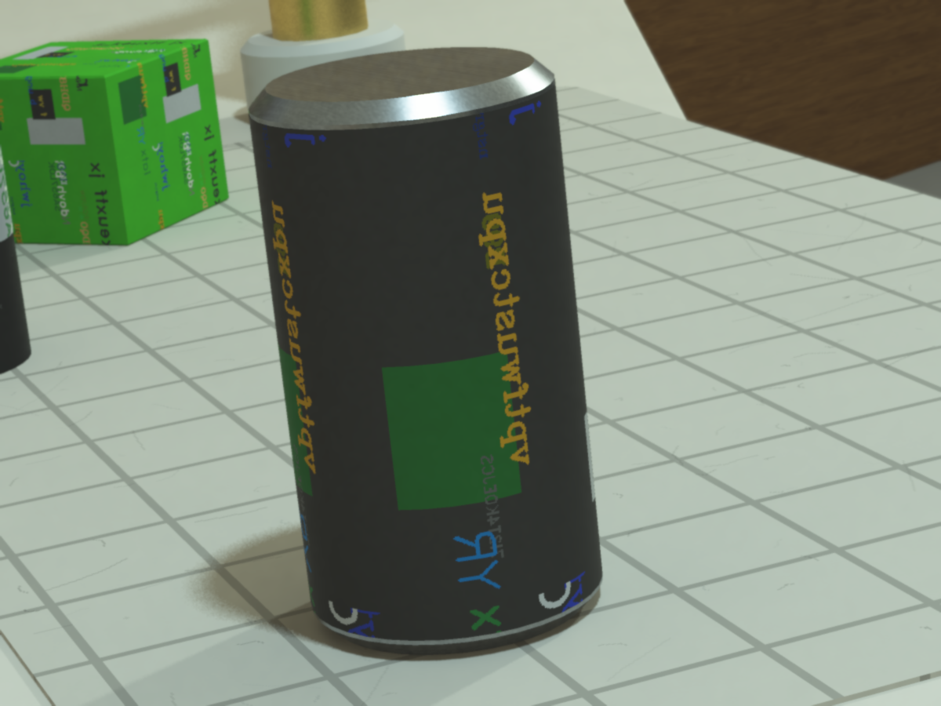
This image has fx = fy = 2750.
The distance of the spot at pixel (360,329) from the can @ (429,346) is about 15 mm.
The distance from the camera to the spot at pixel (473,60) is 595 mm.
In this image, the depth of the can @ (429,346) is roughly 571 mm.
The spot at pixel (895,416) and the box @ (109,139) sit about 379 mm from each other.
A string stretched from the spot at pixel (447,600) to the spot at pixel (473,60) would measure 117 mm.
